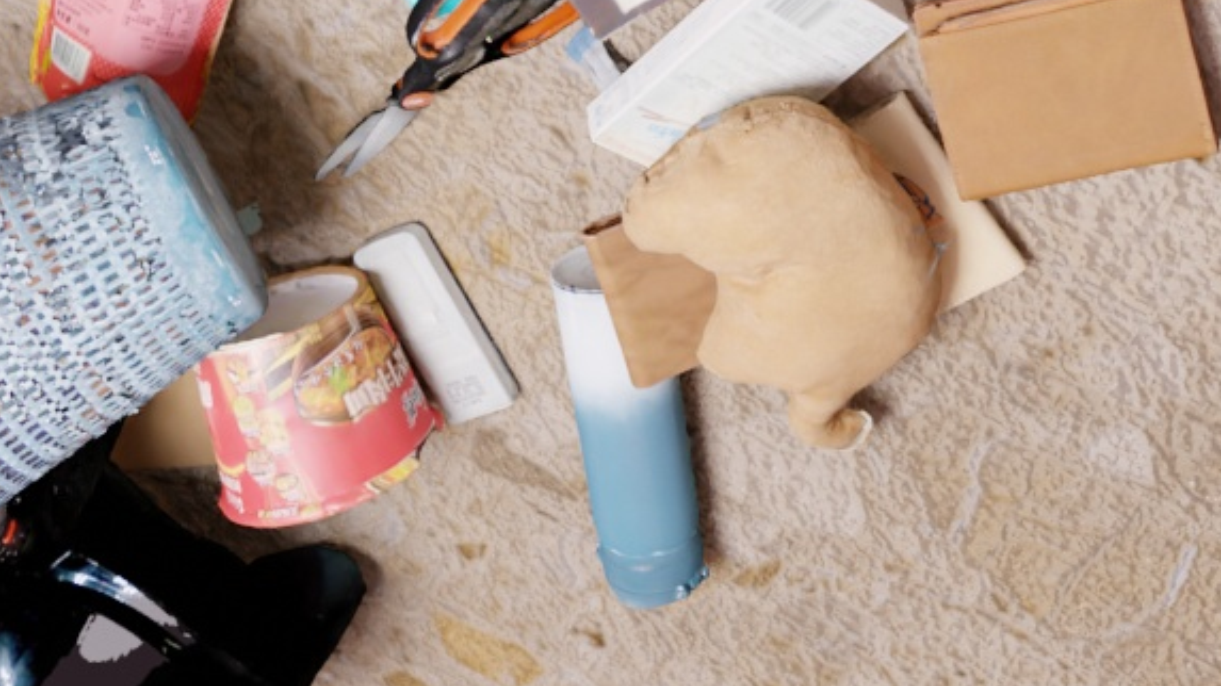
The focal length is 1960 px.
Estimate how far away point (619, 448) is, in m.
1.086
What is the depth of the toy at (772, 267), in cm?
101.3
